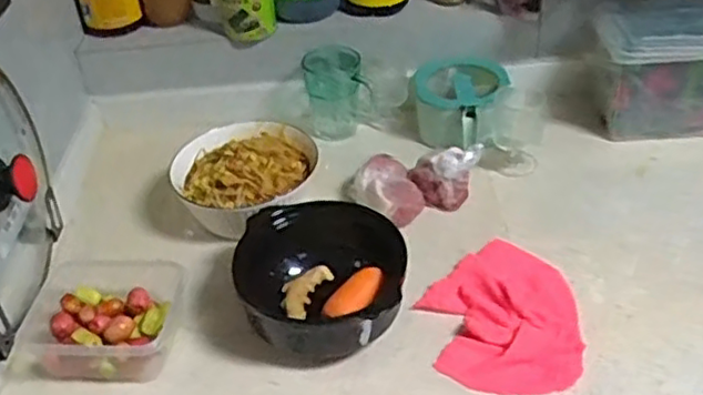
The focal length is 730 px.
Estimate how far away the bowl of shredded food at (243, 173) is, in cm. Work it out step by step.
Edge pixels: (194, 218), (307, 134)
Real span ≈ 19.3 cm
Span in the image = √((307 − 194)² + (218 − 134)²) = 141 px
Depth = focal length × real span / span in the image = 730 × 19.3 / 141 = 99.9 cm
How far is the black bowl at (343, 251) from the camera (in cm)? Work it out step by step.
Edge pixels: (230, 270), (407, 270)
Real span ≈ 19.9 cm
Span in the image = 407 − 230 = 177 px
Depth = focal length × real span / span in the image = 730 × 19.9 / 177 = 82.1 cm
